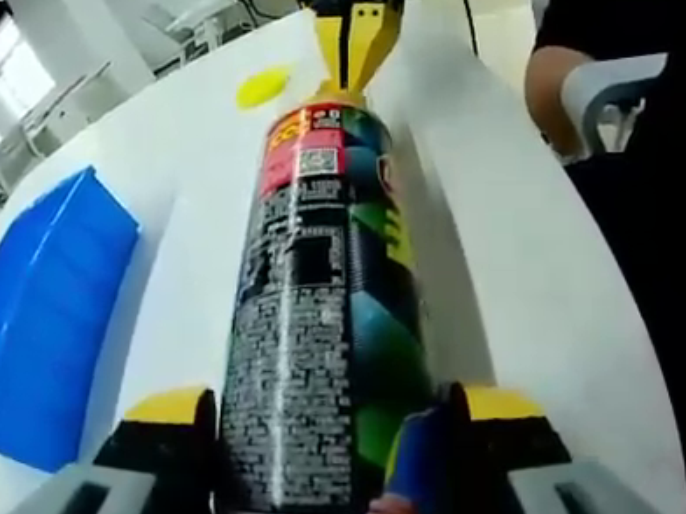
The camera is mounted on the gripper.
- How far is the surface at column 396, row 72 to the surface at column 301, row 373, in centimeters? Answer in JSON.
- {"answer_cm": 27.8}
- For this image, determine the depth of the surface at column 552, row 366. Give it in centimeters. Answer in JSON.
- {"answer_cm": 12.0}
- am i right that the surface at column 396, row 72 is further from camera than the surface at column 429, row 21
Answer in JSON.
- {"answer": false}
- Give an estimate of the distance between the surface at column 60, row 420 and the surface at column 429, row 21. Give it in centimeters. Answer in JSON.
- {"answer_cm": 48.1}
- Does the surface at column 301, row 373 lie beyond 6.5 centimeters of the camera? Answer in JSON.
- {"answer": true}
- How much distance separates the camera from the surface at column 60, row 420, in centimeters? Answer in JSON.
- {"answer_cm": 16.2}
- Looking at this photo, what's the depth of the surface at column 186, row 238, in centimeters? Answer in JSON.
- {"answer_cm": 25.1}
